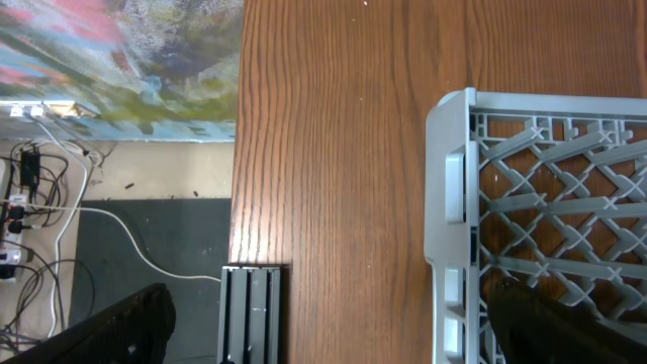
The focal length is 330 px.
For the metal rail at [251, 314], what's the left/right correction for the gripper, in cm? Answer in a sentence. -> Lining my fingers up with the metal rail at [251, 314] takes a sideways move of 7.2 centimeters to the left.
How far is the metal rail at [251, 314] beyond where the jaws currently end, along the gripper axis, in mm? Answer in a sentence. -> Measured along the approach axis, the fingertips are short of the metal rail at [251, 314] by 160 millimeters.
